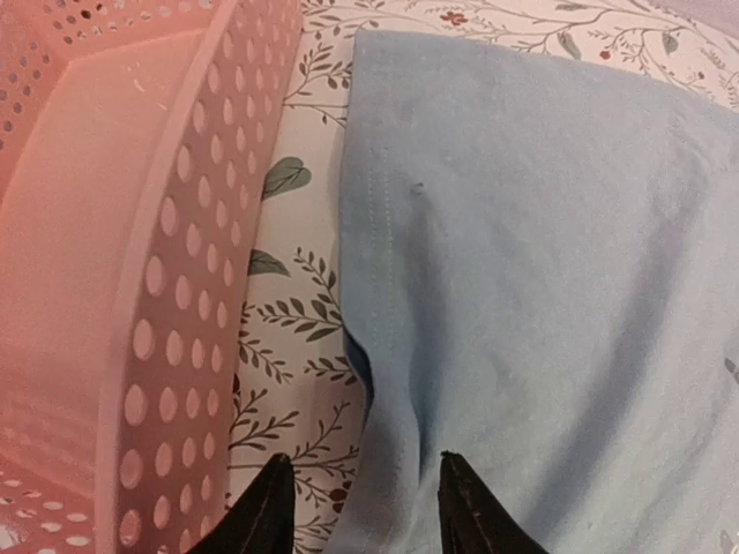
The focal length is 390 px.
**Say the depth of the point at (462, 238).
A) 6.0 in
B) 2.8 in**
A

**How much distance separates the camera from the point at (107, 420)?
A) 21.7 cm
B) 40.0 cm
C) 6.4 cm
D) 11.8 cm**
C

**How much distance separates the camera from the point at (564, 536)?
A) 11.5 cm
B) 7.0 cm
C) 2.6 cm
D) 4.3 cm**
A

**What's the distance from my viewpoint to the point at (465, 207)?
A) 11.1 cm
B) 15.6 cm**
B

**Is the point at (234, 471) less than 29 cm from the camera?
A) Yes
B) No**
A

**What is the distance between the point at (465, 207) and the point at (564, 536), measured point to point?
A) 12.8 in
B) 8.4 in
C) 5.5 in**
C

